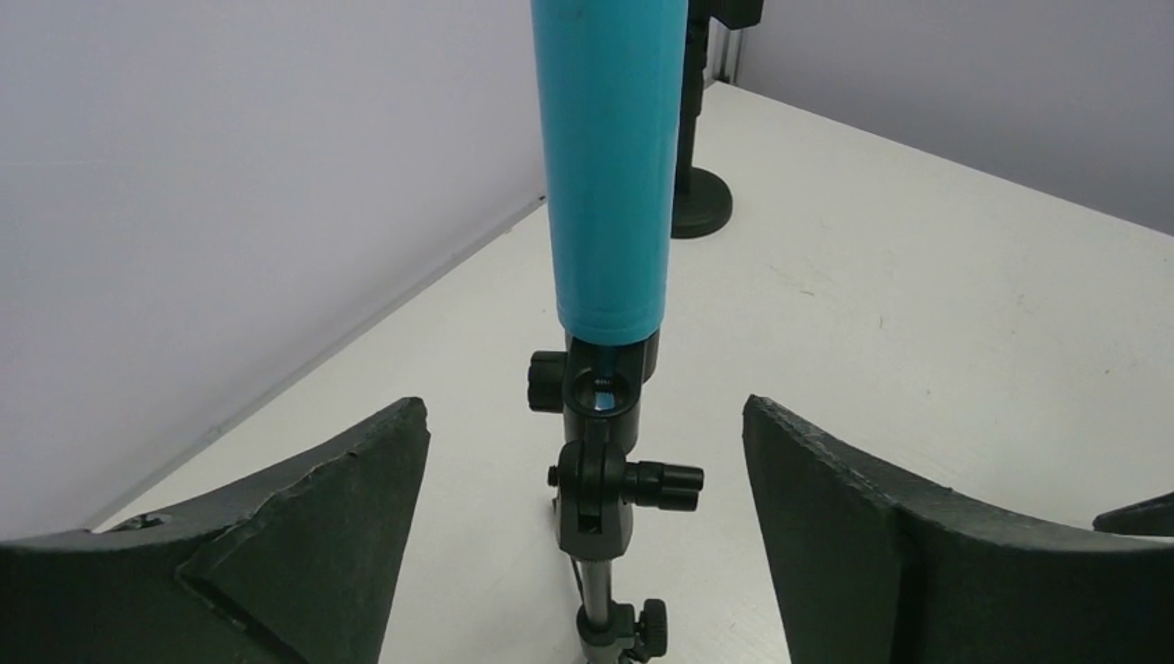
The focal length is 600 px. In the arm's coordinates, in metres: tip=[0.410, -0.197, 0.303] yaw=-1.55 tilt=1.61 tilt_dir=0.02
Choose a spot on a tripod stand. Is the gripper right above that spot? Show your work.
Tripod stand: pixel (598, 476)
Spot straight below the gripper: (589, 466)
Gap right in the image ≈ 0.003 m
Gap up in the image ≈ -0.001 m
Image right, in the arm's axes = (cos(yaw), sin(yaw)) = (cos(-1.55), sin(-1.55)) = (0.021, -1.000)
Image up, in the arm's axes = (-sin(yaw), cos(yaw)) = (1.000, 0.021)
Move = gap right · image right + gap up · image up = 0.003 · (0.021, -1.000) + (-0.001) · (1.000, 0.021) = (-0.001, -0.003) m
New position = tip + move = (0.410, -0.197) + (-0.001, -0.003) = (0.409, -0.200) m
Distance to move = √((-0.001)² + (-0.003)²) = 0.003 m
Lined up (within 0.02 m)? 0.003 < 0.02, so yes
